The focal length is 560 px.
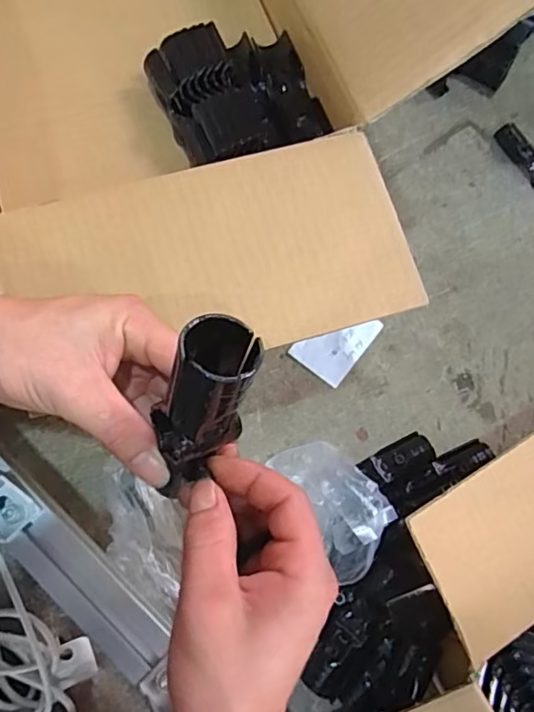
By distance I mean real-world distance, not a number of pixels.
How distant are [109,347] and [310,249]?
0.518 ft

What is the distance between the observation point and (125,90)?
18.87 inches

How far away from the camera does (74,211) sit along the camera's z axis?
1.192 ft

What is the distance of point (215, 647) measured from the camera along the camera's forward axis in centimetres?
22.4

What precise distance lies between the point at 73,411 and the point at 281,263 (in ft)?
0.558

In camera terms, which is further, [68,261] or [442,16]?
[442,16]

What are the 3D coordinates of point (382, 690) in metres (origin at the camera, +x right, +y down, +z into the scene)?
(0.106, 0.307, 0.497)

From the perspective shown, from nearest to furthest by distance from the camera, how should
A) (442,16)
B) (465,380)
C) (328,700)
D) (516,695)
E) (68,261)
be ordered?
(68,261) → (442,16) → (516,695) → (328,700) → (465,380)

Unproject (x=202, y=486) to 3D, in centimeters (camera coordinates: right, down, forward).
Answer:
(-3.1, 6.3, 26.5)

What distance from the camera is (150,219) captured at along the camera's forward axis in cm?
36.5

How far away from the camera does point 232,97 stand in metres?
0.473

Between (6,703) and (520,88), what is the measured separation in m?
0.926

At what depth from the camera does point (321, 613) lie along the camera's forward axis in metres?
0.236

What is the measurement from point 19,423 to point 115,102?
0.335 metres

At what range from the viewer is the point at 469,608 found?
0.386 metres

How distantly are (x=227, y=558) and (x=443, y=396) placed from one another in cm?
43.9

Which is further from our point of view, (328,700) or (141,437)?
(328,700)

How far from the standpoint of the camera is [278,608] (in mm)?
230

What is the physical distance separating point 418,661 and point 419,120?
64.2 centimetres

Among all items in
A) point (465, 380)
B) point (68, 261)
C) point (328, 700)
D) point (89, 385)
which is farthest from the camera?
point (465, 380)

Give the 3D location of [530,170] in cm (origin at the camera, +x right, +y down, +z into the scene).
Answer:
(33.5, -23.5, 71.8)

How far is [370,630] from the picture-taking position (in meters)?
0.500

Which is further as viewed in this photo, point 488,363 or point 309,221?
point 488,363
